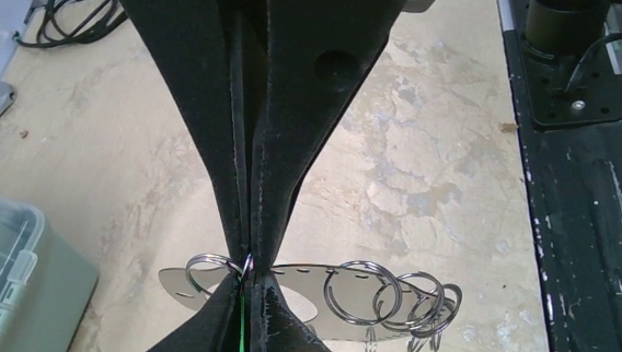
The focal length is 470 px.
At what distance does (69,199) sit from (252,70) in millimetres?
522

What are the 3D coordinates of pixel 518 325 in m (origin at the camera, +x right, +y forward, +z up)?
(0.153, 0.353, -0.111)

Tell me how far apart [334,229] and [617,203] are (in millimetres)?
224

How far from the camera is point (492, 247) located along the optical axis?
0.389 meters

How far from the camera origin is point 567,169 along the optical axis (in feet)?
1.337

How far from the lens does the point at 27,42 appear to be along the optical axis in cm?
73.7

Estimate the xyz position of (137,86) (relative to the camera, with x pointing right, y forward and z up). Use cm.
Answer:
(-22.9, 60.8, 11.7)

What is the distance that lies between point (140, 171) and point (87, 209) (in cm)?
7.4

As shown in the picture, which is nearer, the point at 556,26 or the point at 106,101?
the point at 556,26

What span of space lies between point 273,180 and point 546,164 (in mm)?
375

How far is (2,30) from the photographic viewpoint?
0.750 meters

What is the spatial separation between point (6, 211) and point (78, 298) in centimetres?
11.5

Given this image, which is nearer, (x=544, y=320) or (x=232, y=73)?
(x=232, y=73)

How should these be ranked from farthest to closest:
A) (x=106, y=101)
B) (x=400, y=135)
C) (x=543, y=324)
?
1. (x=106, y=101)
2. (x=400, y=135)
3. (x=543, y=324)

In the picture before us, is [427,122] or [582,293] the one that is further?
[427,122]

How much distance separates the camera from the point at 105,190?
522 millimetres

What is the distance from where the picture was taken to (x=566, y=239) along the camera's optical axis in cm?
37.7

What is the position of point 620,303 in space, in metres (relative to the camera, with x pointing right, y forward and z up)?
(0.219, 0.343, -0.091)

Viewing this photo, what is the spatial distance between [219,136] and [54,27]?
0.784 metres

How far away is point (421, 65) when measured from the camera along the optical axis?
51.2 centimetres

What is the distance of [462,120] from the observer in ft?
1.516

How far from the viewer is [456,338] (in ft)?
1.173

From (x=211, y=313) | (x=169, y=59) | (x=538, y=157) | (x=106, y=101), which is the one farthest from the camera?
(x=106, y=101)
